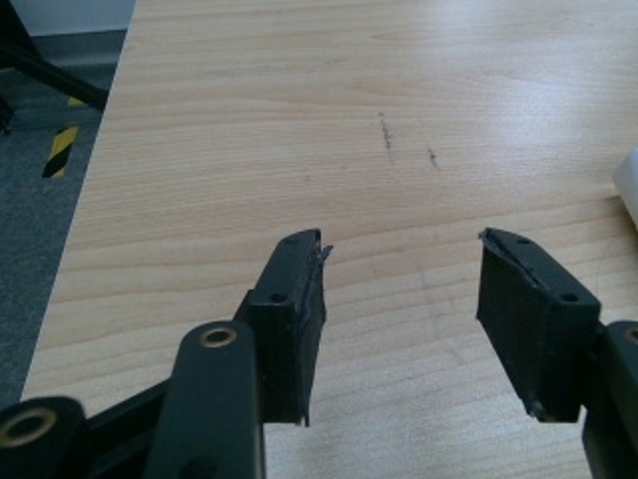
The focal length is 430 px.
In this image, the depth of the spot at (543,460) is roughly 130 millimeters.
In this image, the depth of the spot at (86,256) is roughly 188 millimeters.
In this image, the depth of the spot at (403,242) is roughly 183 millimeters.
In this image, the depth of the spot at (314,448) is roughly 138 millimeters.
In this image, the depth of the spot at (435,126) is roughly 226 millimeters.
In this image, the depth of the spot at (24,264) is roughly 950 millimeters.
